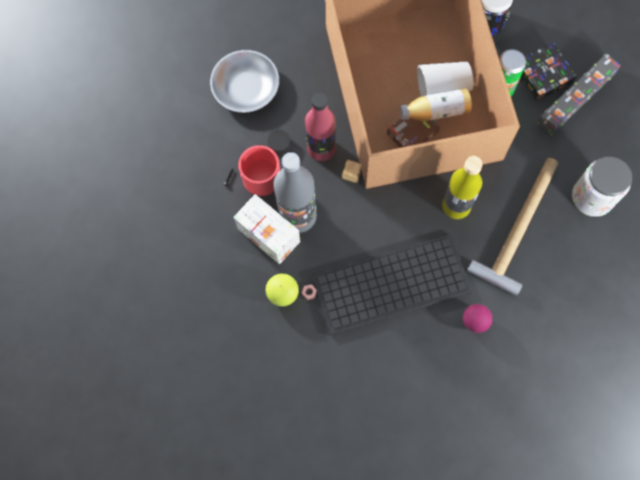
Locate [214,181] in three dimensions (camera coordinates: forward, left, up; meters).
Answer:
(1.781, 0.226, 0.125)

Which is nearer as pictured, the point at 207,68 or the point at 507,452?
the point at 507,452

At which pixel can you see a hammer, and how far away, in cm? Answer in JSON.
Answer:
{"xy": [515, 236], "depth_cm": 170.6}

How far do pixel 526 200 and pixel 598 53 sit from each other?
15.67 inches

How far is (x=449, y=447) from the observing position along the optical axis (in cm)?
161.0

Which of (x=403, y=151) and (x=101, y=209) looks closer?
(x=403, y=151)

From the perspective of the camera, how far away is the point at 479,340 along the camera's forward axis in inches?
65.75

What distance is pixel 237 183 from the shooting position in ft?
5.83

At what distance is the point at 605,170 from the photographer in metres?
1.64

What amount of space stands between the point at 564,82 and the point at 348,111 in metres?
0.47

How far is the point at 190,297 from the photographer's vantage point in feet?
5.60

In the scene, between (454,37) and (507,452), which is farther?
(454,37)

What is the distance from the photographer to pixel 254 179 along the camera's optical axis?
1776 millimetres

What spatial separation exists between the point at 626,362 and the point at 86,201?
115.8cm

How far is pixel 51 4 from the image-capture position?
1916mm

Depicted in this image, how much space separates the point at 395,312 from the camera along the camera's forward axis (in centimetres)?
167.6

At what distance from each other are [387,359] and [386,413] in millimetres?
106

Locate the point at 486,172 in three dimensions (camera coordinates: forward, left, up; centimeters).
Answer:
(177.5, -35.5, 14.4)

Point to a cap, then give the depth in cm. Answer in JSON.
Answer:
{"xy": [279, 142], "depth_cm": 177.9}
